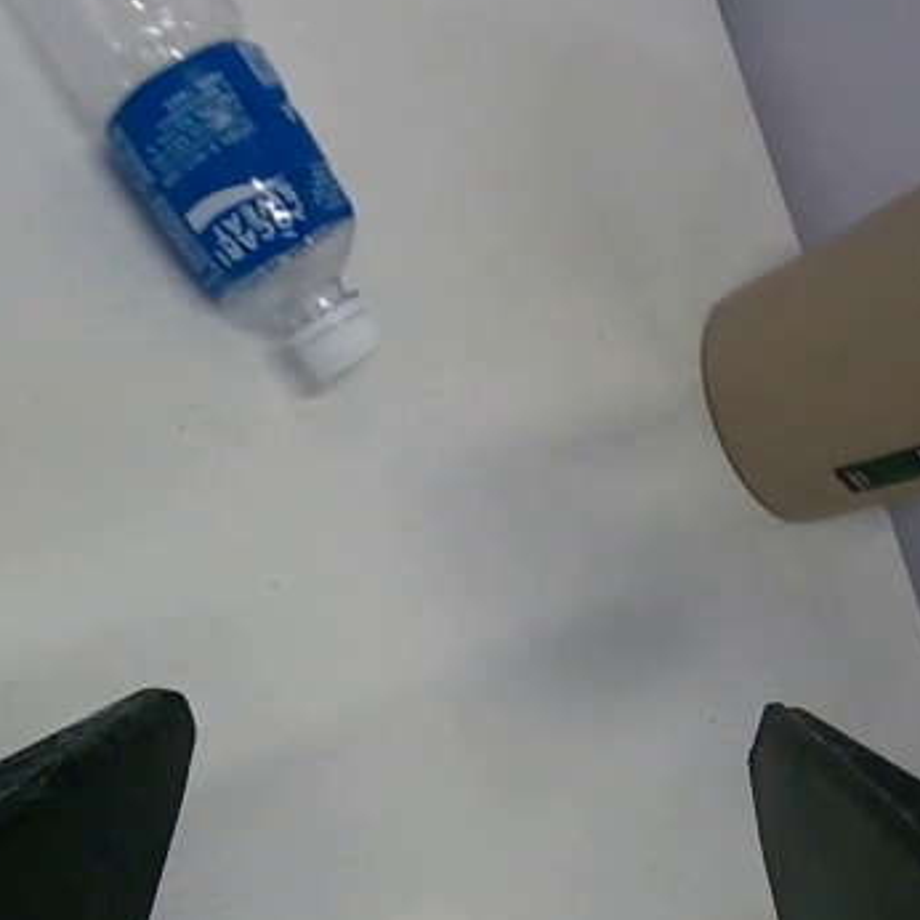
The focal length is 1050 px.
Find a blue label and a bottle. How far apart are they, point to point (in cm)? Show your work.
Blue label: at (216, 150), depth ≈ 34.9 cm
Bottle: at (150, 57), depth ≈ 34.5 cm
Offset in the image plane ≈ 3.6 cm
Depth offset = 34.9 - 34.5 = 0.4 cm
Distance = √(offset in the image plane² + depth offset²) = √(3.6² + 0.4²) = 3.6 cm
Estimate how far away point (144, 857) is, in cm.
13.6
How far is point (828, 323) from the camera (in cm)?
58.0
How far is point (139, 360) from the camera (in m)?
0.370
